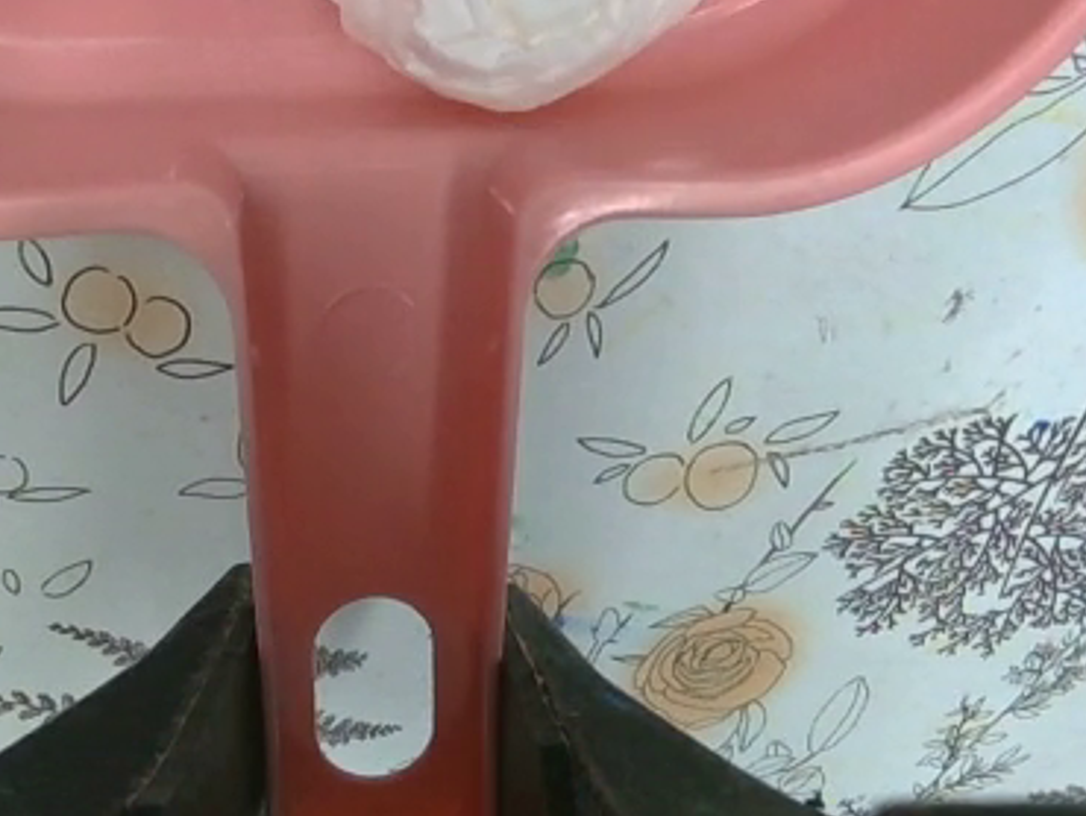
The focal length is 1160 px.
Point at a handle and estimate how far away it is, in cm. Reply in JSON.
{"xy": [385, 312], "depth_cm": 10.5}
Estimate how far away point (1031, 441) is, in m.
0.170
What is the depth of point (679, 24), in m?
0.120
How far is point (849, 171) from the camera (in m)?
0.097
